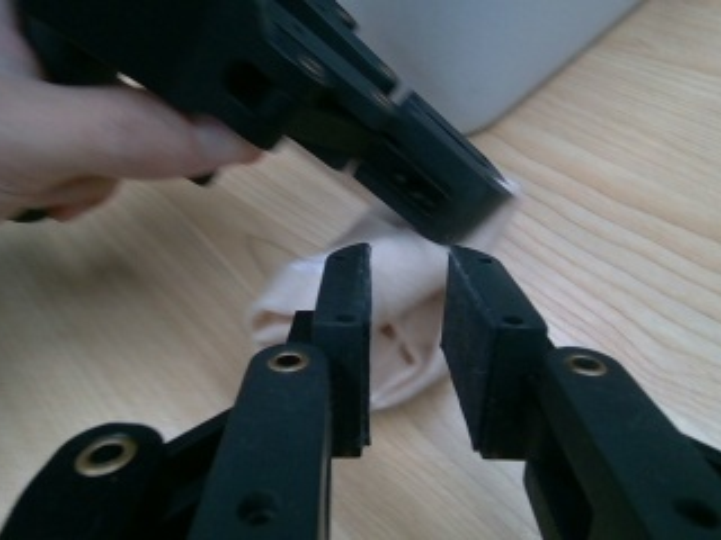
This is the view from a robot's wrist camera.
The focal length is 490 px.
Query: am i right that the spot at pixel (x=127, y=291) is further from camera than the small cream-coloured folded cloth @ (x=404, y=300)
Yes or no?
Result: Yes.
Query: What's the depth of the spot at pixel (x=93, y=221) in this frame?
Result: Around 21cm.
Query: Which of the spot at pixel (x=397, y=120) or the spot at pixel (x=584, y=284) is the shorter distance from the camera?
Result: The spot at pixel (x=397, y=120).
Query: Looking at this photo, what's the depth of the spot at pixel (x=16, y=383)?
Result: Around 17cm.
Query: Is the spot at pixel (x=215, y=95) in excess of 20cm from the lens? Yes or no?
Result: No.
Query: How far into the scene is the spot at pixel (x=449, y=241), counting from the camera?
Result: Around 14cm.
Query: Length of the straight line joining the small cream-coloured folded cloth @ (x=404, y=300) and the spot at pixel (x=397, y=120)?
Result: Around 5cm.
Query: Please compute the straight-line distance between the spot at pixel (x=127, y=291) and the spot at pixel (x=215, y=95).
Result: Around 12cm.
